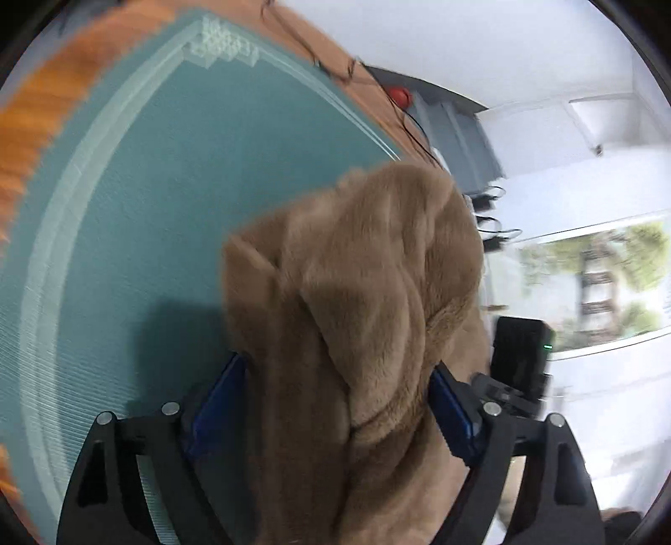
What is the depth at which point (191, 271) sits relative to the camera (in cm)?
11.7

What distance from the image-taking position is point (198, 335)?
117 mm

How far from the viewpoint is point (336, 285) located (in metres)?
0.088

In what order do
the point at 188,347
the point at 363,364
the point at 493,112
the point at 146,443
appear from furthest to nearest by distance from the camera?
the point at 493,112
the point at 188,347
the point at 363,364
the point at 146,443

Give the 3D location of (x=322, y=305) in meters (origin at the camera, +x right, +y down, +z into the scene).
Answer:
(-0.003, 0.006, 0.089)

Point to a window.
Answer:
[596,285]

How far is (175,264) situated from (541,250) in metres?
1.650

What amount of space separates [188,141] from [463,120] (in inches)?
88.04

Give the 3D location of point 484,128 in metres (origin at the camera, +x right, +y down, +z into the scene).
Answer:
(1.209, -1.241, 1.473)

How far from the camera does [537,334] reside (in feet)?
0.580

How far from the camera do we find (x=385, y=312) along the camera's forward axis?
3.35 inches

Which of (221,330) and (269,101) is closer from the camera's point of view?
(221,330)

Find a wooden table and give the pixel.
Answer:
(42,105)

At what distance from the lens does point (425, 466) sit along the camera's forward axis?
82 millimetres

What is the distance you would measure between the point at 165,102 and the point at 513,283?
1.600 metres

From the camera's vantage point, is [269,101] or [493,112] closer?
[269,101]

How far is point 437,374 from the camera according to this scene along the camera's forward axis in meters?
0.089

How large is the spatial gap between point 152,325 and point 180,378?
30 mm

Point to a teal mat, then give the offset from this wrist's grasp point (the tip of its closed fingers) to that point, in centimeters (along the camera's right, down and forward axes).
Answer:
[147,252], offset (-8.6, -5.1, -3.2)

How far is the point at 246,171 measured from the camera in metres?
0.144

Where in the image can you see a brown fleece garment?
(357, 273)
